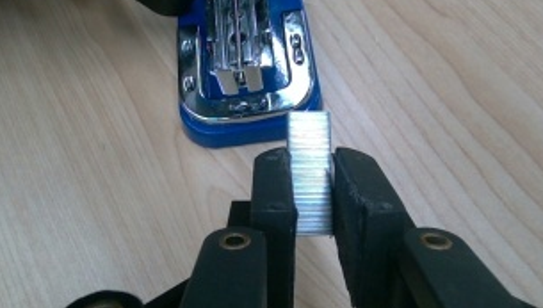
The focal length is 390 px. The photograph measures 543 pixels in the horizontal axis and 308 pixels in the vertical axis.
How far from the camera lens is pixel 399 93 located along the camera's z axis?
0.162m

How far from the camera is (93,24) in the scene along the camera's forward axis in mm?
188

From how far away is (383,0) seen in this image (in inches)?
7.09

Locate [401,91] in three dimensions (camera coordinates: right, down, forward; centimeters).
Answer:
(5.5, -2.6, 16.2)

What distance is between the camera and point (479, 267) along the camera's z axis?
0.201 ft

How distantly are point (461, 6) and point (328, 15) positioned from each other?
2.41 inches

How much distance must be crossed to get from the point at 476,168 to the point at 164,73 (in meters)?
0.136

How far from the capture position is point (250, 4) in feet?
0.494

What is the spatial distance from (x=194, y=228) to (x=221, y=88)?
0.054 m

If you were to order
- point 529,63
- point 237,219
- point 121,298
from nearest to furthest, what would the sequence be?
point 121,298, point 237,219, point 529,63

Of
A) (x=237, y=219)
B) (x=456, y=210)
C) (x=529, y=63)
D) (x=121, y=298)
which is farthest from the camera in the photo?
(x=529, y=63)

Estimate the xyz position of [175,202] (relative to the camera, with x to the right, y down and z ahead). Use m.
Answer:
(-0.038, 0.019, 0.152)

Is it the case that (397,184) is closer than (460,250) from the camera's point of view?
No

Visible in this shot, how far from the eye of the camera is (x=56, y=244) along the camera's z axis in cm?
15.0

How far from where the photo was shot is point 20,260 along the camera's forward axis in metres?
0.149

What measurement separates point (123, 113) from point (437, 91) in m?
0.134

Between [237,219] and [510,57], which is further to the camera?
[510,57]

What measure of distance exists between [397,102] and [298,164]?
8.5 centimetres

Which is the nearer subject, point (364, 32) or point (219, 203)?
point (219, 203)

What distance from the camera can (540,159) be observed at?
147 mm

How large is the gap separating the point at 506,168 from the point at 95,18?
194 millimetres

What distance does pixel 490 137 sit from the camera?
152 mm

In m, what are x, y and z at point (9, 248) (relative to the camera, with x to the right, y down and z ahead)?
(-0.102, 0.037, 0.151)
